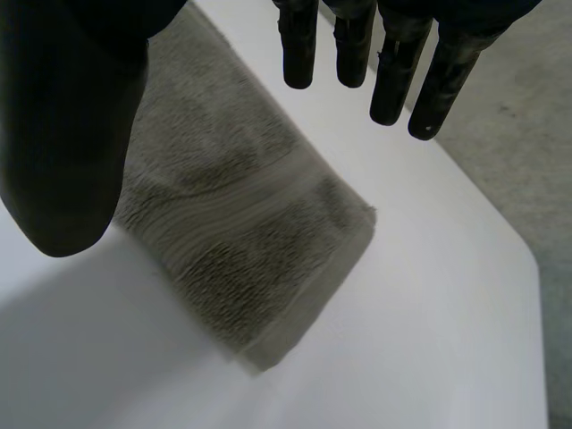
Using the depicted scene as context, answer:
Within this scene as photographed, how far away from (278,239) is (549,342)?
68.8cm

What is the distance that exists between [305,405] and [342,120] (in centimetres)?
34.0

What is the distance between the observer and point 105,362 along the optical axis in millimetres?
160

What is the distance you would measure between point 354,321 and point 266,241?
89mm

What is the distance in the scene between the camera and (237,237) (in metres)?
0.240

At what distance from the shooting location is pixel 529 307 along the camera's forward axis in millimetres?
471

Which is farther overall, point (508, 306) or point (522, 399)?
point (508, 306)

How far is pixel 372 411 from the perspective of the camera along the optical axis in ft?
0.753

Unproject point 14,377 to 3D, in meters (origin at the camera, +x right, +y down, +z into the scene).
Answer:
(-0.107, 0.067, 0.140)

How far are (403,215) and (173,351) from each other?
29.0 centimetres

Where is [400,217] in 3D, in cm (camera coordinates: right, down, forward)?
(12.9, 0.7, 38.4)

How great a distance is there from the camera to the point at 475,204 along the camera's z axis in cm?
56.0

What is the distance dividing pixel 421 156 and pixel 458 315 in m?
0.262

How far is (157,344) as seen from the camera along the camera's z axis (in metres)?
0.177

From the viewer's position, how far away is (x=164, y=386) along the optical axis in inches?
6.61

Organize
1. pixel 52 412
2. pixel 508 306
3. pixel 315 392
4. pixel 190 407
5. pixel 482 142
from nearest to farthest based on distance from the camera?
1. pixel 52 412
2. pixel 190 407
3. pixel 315 392
4. pixel 508 306
5. pixel 482 142

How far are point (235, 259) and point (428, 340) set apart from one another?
0.626ft

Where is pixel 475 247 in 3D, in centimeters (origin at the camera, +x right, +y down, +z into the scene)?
(25.4, 4.7, 46.3)

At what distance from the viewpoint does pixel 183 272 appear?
20.6 cm

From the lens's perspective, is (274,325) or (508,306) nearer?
(274,325)

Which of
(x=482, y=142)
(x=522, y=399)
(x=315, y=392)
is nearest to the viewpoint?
(x=315, y=392)

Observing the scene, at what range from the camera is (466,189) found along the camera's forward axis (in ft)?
1.872

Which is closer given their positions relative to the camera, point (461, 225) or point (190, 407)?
point (190, 407)
